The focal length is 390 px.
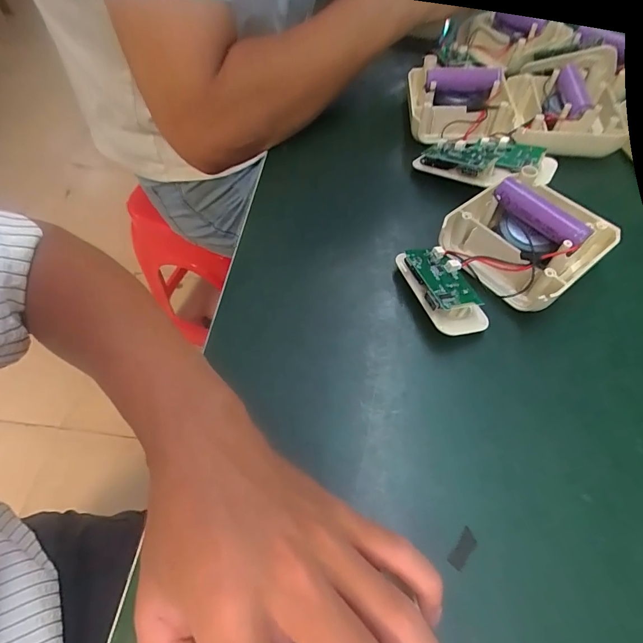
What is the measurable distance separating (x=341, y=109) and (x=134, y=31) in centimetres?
22.8

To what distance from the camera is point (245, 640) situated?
4.86 inches

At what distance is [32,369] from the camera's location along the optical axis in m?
0.945

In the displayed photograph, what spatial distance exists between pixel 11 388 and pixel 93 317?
0.946m

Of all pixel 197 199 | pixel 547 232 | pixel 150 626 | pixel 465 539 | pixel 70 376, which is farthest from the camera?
pixel 70 376

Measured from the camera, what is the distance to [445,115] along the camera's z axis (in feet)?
1.254

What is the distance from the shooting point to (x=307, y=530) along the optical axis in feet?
0.517

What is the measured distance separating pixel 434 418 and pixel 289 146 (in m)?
0.300

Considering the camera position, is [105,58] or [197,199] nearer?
[105,58]

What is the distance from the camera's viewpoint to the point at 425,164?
1.141ft

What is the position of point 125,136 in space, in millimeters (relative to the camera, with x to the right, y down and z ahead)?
(-270, -253, 536)

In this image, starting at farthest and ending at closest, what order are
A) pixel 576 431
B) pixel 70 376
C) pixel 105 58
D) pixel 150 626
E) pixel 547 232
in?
1. pixel 70 376
2. pixel 105 58
3. pixel 547 232
4. pixel 576 431
5. pixel 150 626

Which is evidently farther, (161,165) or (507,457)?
(161,165)

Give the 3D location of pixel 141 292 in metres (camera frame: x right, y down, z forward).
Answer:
(-0.132, -0.022, 0.288)

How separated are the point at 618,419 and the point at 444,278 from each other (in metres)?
0.131

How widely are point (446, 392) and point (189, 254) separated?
0.660 metres

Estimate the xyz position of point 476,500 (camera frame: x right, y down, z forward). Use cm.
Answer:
(8.3, 9.6, 20.9)

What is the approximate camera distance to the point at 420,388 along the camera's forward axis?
0.245 meters

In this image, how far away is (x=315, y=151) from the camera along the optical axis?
1.431ft

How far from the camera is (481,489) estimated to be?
21.1 cm

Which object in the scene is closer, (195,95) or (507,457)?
(507,457)

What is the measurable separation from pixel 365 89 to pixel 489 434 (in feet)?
1.297

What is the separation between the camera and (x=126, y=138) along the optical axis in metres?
0.537
